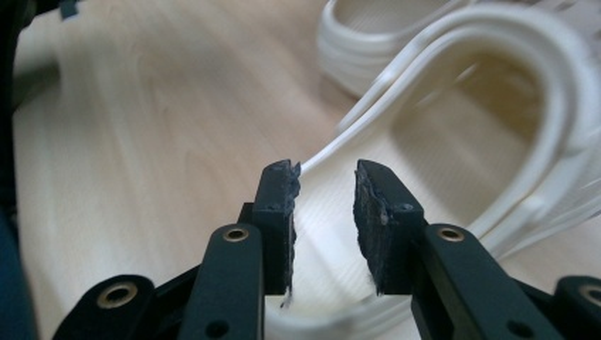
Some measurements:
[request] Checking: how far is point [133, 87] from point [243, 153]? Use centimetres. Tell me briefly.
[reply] About 14.1 centimetres.
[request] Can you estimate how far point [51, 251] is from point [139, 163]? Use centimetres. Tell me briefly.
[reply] It's about 8.0 centimetres.
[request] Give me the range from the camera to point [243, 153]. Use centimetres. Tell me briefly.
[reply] Maybe 23.2 centimetres.
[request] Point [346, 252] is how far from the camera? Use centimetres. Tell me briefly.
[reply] Its depth is about 18.4 centimetres.
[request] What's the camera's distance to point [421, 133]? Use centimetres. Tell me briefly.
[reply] It's roughly 22.5 centimetres from the lens.
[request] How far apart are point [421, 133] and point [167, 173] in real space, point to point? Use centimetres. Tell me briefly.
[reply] The distance is about 18.9 centimetres.
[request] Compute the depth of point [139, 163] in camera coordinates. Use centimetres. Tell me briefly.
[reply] Close to 23.7 centimetres.
